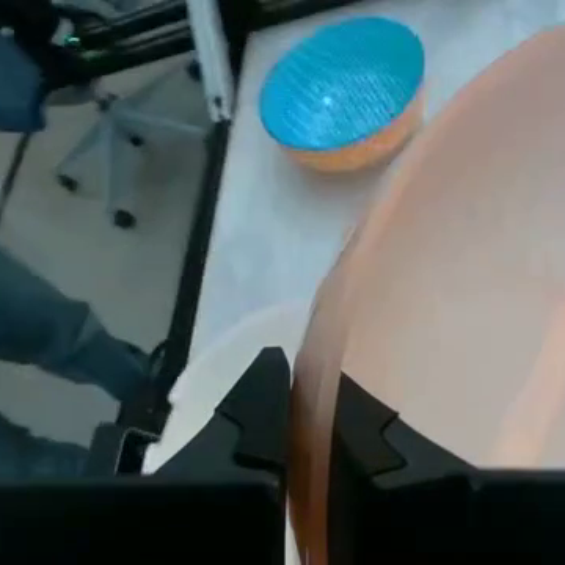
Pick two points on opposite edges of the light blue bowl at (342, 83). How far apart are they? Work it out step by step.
Actual span: about 12.2 cm
Opposite edges: (271, 134), (414, 35)
Apparent span = sqrt((414 - 271)^2 + (134 - 35)^2) = 174 px
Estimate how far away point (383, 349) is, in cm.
11.7
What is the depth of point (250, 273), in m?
0.392
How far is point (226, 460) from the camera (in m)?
0.061
